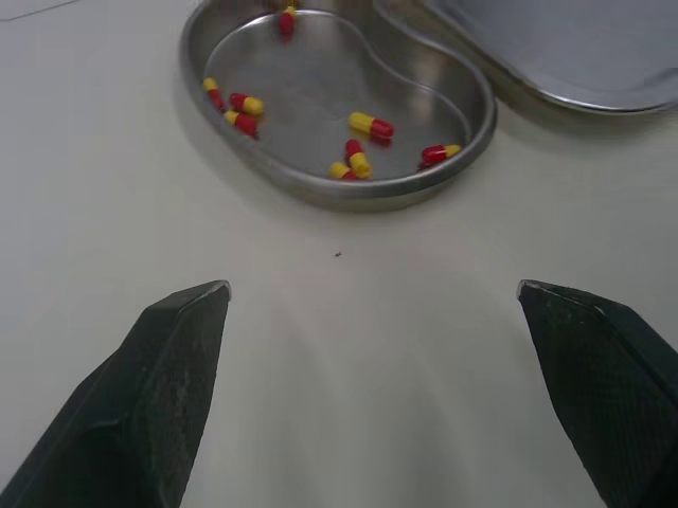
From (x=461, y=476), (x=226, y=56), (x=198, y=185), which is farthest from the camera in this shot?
(x=226, y=56)

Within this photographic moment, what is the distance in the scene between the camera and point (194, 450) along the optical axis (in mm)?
76

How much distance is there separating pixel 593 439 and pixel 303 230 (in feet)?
0.426

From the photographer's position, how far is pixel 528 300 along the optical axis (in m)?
0.098

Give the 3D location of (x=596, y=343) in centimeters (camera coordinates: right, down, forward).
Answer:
(4.5, 1.6, 7.3)

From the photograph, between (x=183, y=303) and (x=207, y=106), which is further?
(x=207, y=106)

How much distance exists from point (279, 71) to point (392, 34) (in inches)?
2.51

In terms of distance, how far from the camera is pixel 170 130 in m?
0.207

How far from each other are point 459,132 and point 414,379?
122mm

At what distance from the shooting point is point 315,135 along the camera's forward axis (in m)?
0.205

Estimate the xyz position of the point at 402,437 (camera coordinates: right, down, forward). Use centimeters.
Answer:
(2.0, 6.1, 13.9)

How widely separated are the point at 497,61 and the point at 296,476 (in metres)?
0.214

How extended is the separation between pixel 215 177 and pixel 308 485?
13.4 cm

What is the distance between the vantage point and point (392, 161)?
0.194m

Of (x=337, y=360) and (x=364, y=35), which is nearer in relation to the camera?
(x=337, y=360)

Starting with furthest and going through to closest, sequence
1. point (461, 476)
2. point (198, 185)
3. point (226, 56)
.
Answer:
point (226, 56) > point (198, 185) > point (461, 476)

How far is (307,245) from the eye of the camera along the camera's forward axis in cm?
17.6

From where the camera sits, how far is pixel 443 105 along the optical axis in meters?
0.208

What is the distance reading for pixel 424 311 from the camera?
16.0 centimetres

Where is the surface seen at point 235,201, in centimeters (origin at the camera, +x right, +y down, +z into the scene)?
(-4.7, -2.3, 18.6)

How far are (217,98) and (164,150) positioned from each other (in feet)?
0.124

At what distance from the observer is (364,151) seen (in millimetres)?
200

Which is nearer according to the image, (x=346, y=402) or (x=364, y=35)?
(x=346, y=402)
